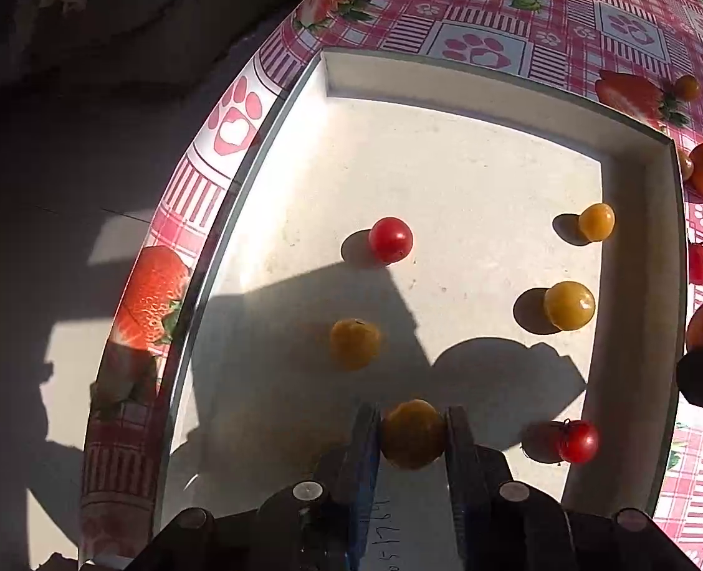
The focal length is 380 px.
Determine whether the small yellow tomato at [412, 433] or the white tray at [472, 81] is closer to the camera. Reply in plain English.
It's the small yellow tomato.
What's the depth of the spot at pixel [285, 4] in this frame in metres? Reply in plain English.
Somewhere near 1.137 m.
i need the depth for the spot at pixel [119, 548]
I need it in metres. Reply in plain English.
The camera is 0.151 m from the spot at pixel [119, 548].
i need the depth for the spot at pixel [141, 379]
I need it in metres. Reply in plain English.
Around 0.173 m.
Estimate how far from the lens the spot at pixel [217, 50] is. I need it in metres. Reply in plain English.
Looks like 0.996 m.
the depth at the spot at pixel [140, 320] in metres? Reply in plain English.
0.171 m, roughly.
What is the distance between the camera and the spot at pixel [472, 558] in metres? Reply in plain English.
I'd say 0.062 m.
